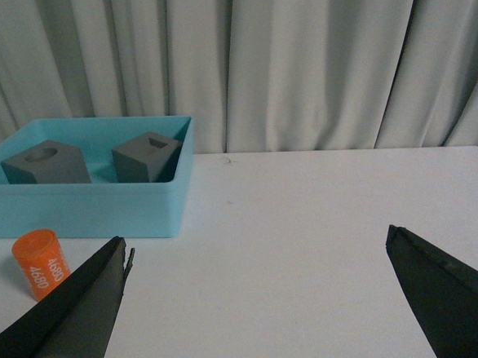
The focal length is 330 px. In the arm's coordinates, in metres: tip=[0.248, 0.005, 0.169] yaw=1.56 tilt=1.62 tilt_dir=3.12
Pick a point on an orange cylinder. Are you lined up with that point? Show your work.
Orange cylinder: at (36, 251)
Where the gripper would land if lowered vertically: below the image
Gap right in the image ≈ -0.214 m
Gap up in the image ≈ 0.195 m
Image right, in the arm's axes = (cos(yaw), sin(yaw)) = (cos(1.56), sin(1.56)) = (0.011, 1.000)
Image up, in the arm's axes = (-sin(yaw), cos(yaw)) = (-1.000, 0.011)
Move = gap right · image right + gap up · image up = -0.214 · (0.011, 1.000) + 0.195 · (-1.000, 0.011) = (-0.197, -0.212) m
Target = tip + move = (0.248, 0.005) + (-0.197, -0.212) = (0.051, -0.207) m
Distance to move = √((-0.197)² + (-0.212)²) = 0.289 m
Lined up (within 0.02 m)? 0.289 ≥ 0.02, so no
